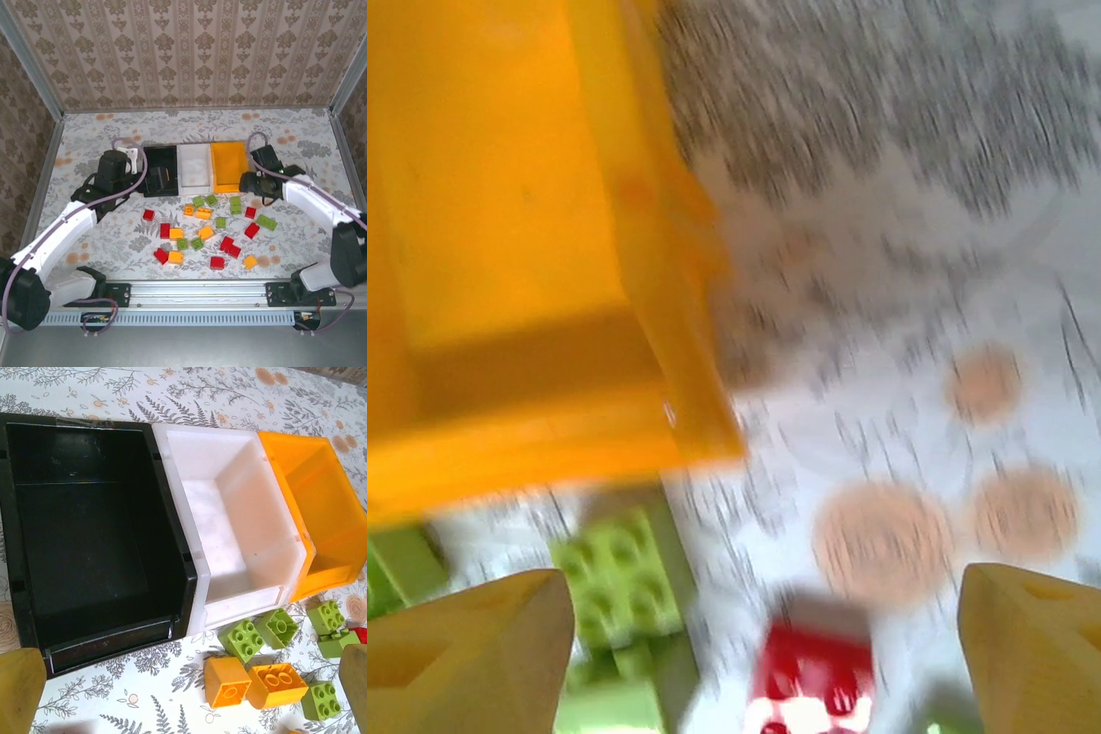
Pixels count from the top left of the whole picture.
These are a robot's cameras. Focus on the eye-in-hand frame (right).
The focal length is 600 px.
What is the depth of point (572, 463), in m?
0.151
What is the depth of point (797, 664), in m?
0.160
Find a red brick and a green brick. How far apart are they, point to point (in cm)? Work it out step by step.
Red brick: at (813, 673), depth ≈ 15.8 cm
Green brick: at (619, 574), depth ≈ 16.6 cm
Difference across the image ≈ 5.9 cm
Depth difference = 16.6 - 15.8 = 0.8 cm
Distance = sqrt(difference across the image^2 + depth difference^2) = sqrt(5.9^2 + 0.8^2) = 6.0 cm
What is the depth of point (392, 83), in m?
0.193
